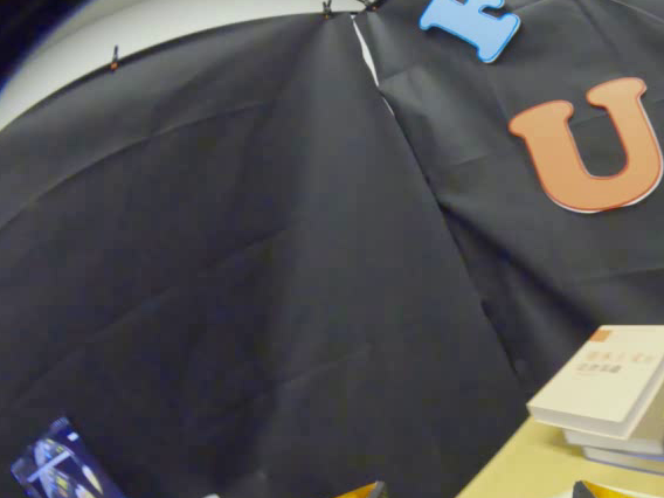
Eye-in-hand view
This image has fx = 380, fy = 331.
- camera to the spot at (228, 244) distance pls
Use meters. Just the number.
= 0.894
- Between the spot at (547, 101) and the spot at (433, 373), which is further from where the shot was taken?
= spot at (433, 373)
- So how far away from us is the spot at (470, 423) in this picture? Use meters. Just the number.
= 0.877
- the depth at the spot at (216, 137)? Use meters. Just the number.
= 0.923
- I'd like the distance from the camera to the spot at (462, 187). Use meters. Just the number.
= 0.972
